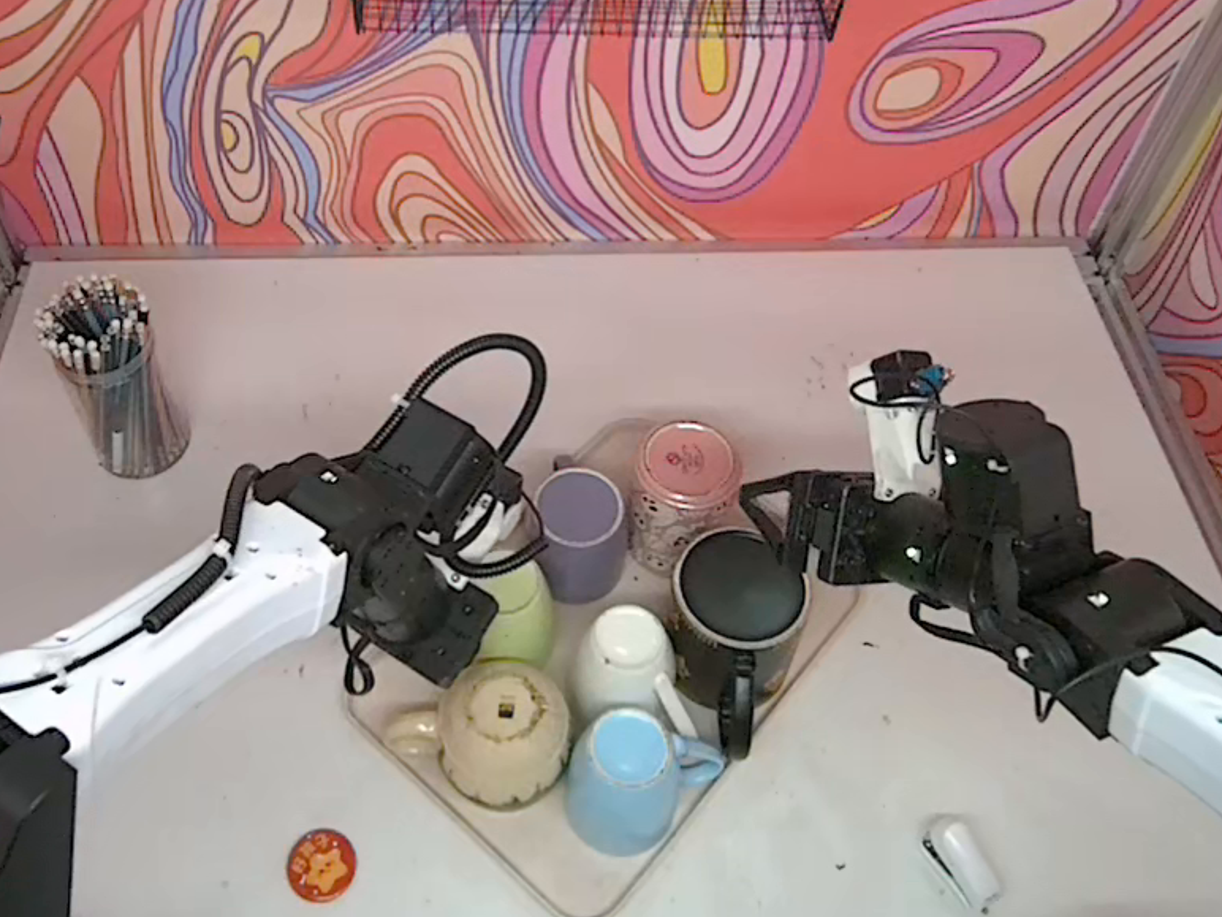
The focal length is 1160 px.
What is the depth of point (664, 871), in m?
0.837
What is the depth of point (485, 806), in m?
0.836
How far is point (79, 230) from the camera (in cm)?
124.8
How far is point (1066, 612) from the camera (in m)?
0.578
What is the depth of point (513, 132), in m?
1.168
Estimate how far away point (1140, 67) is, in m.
1.109
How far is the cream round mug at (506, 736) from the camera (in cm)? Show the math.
Real span ≈ 10.1 cm
Edges: (506, 661), (506, 810)
Span in pixels = 810 − 661 = 149 px
Depth = focal length × real span ÷ span in pixels = 1160 × 10.1 ÷ 149 = 78.6 cm
